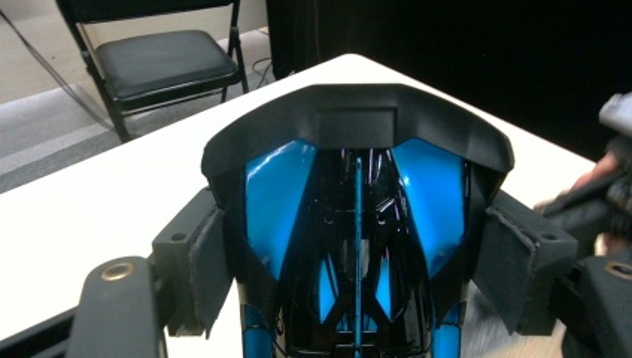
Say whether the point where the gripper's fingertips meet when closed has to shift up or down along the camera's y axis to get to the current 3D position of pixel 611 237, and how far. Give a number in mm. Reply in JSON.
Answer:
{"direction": "down", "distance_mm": 27}

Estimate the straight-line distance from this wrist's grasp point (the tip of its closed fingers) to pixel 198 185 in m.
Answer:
0.283

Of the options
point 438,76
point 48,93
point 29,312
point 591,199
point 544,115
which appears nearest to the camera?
point 591,199

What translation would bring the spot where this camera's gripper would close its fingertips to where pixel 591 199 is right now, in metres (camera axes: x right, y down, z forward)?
(0.156, 0.005, 0.080)

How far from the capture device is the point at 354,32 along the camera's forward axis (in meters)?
1.313

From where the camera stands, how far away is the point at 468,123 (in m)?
0.067

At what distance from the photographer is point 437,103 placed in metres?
0.066

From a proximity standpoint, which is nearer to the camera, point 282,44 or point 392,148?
point 392,148

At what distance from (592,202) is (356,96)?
0.668 feet

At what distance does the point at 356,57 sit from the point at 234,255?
0.594m

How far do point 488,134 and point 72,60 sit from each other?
1508 mm

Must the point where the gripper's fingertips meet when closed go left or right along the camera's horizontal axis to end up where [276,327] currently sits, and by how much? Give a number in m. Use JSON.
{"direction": "left", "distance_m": 0.019}

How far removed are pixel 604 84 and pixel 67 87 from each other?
1639 millimetres

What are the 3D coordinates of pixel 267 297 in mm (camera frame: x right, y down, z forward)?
(-11, 28, 76)

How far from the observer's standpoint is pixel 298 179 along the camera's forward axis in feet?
0.239

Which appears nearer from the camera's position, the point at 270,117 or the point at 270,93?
the point at 270,117

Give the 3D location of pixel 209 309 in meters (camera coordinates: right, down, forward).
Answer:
(-0.023, 0.028, 0.071)

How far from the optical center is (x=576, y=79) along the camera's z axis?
785 mm

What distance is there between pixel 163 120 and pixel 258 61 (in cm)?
67.1

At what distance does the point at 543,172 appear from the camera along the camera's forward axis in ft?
1.331

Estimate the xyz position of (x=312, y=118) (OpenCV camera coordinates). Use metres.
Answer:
(-0.001, -0.012, 0.066)

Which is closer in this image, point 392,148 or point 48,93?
point 392,148

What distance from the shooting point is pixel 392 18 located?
114.3cm

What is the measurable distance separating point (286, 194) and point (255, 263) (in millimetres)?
18

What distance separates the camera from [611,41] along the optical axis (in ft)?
2.336

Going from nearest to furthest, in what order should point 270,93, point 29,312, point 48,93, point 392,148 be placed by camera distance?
1. point 392,148
2. point 29,312
3. point 270,93
4. point 48,93

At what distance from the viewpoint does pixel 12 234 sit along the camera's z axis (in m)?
0.303
